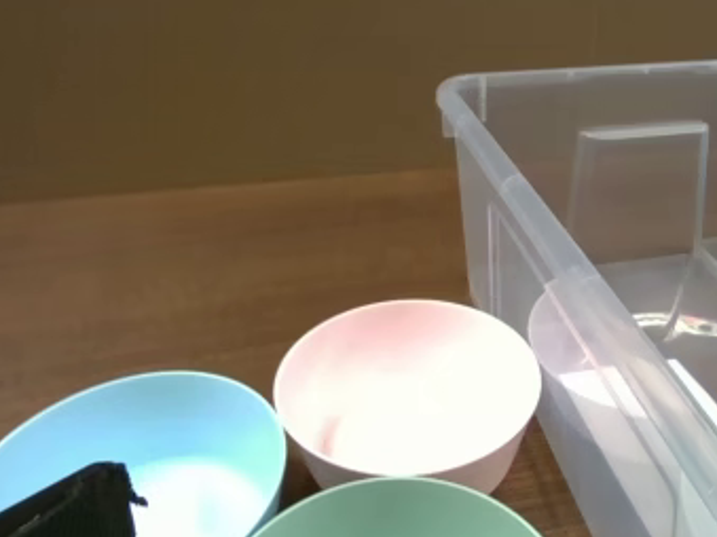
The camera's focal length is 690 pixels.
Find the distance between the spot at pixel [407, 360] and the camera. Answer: About 36.1 centimetres.
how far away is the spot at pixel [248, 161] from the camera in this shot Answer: About 60.8 centimetres.
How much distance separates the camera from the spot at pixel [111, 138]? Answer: About 59.1 centimetres.
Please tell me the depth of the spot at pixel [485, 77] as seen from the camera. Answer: About 40.5 centimetres.
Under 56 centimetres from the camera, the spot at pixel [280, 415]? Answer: Yes.
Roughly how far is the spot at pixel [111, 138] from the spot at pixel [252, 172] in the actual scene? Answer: About 11.3 centimetres.
